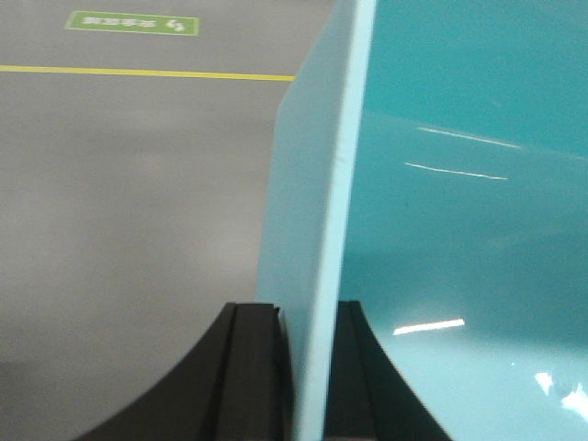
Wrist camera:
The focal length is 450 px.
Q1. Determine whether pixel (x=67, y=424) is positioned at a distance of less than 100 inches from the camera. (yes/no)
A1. yes

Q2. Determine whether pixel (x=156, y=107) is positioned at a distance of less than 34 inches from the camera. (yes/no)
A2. no

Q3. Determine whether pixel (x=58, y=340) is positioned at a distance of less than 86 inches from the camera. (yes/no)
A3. yes

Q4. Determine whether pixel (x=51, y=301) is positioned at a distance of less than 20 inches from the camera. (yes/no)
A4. no

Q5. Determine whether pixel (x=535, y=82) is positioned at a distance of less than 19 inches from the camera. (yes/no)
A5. yes

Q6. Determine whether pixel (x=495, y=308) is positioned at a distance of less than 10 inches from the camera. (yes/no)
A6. yes

